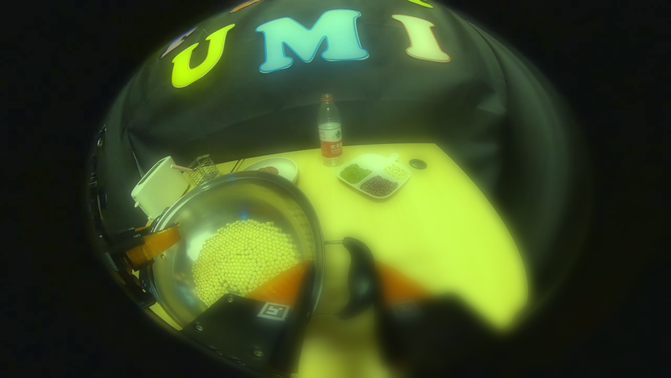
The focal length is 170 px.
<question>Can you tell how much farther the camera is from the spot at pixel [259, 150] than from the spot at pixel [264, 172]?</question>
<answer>roughly 37.3 cm</answer>
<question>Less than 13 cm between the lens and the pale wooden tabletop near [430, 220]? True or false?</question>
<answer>false</answer>
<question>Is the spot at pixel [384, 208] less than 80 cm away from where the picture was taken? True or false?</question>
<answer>true</answer>
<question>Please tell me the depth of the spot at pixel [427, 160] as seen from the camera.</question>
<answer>roughly 45.1 cm</answer>
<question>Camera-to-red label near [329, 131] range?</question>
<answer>roughly 39.9 cm</answer>
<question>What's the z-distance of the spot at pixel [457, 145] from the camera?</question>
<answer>roughly 49.1 cm</answer>
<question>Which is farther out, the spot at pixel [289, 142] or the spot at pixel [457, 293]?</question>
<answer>the spot at pixel [289, 142]</answer>
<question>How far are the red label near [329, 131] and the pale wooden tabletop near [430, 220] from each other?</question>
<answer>roughly 33.0 cm</answer>
